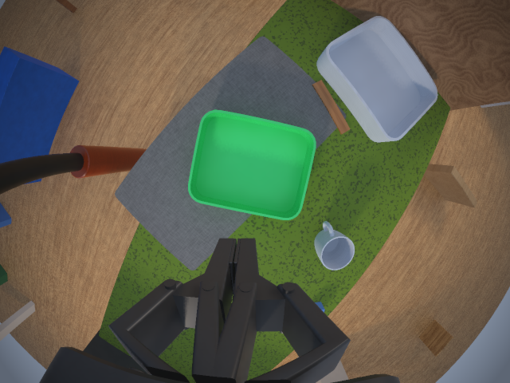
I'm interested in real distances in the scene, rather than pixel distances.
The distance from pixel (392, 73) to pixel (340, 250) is 50.0 centimeters.
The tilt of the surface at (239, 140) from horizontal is 0 deg.
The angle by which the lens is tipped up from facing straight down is 9 deg.
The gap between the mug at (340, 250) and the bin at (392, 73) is 23.2 centimeters.
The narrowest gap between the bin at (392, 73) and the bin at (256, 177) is 13.4 centimeters.
